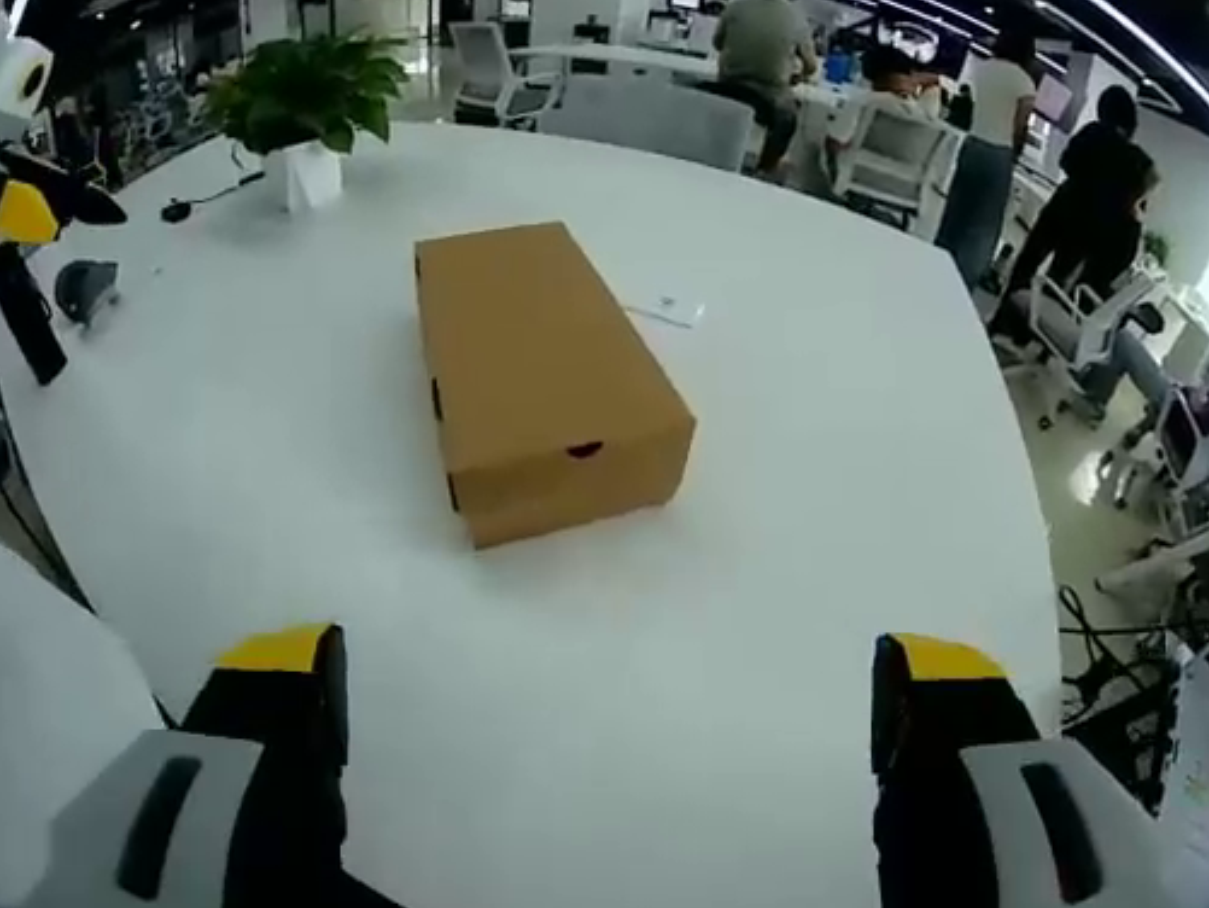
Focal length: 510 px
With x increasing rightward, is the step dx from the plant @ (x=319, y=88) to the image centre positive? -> yes
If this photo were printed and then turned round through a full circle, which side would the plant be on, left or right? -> left
